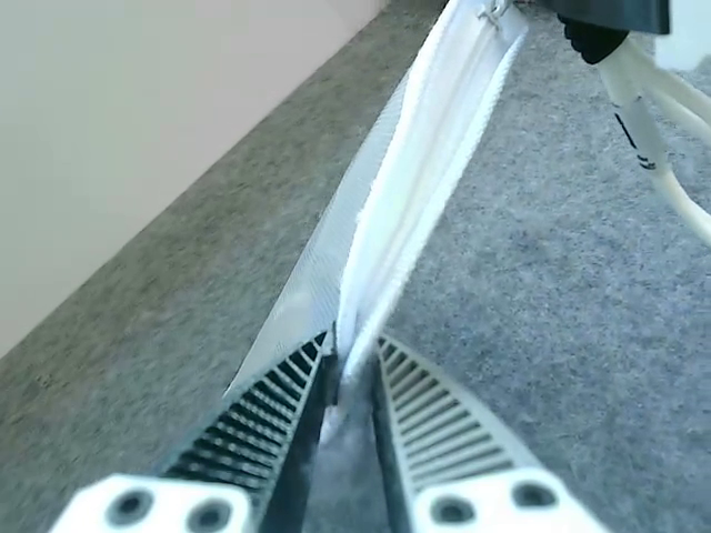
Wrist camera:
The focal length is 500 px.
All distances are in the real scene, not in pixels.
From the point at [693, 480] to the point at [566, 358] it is 71 mm.
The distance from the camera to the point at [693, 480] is 206 mm.
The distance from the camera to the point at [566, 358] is 252 mm.
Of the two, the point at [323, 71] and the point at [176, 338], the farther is the point at [323, 71].
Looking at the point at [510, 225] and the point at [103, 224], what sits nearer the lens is the point at [510, 225].
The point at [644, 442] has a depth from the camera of 220 mm.
